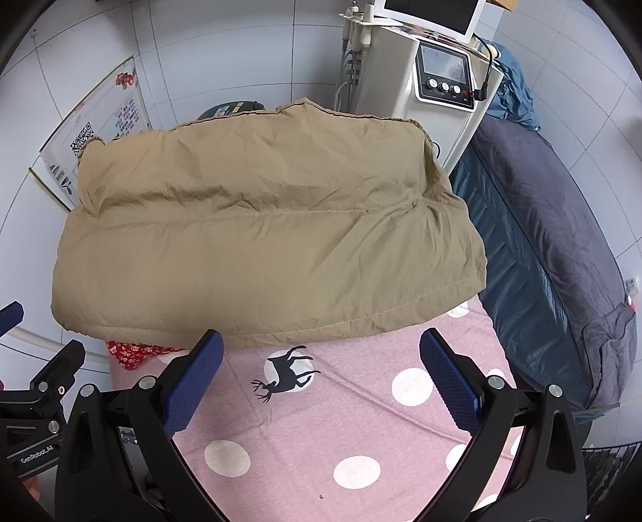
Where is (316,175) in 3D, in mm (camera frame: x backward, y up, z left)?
(-222, 82, 2)

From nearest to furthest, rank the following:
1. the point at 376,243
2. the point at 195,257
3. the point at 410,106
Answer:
the point at 195,257, the point at 376,243, the point at 410,106

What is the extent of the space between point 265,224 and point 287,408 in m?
0.244

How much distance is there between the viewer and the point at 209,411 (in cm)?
27.4

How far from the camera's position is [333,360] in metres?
0.326

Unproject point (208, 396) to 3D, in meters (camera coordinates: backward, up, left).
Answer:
(-0.286, -0.189, 0.155)

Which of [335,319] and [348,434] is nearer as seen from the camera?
[335,319]

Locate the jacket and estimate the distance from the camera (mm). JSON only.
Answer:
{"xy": [261, 237], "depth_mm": 212}

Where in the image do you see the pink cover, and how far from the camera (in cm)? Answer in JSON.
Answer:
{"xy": [361, 422], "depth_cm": 28.8}

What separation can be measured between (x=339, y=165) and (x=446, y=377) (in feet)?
0.678

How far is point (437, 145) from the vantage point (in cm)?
60.8

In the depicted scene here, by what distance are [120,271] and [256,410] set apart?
244 millimetres

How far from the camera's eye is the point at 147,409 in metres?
0.051

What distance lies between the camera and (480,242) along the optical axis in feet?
0.836

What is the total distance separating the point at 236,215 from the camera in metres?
0.216

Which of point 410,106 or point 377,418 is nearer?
point 377,418

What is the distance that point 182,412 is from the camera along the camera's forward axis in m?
0.065

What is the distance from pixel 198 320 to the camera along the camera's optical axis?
0.187m

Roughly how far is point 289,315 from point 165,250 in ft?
0.417
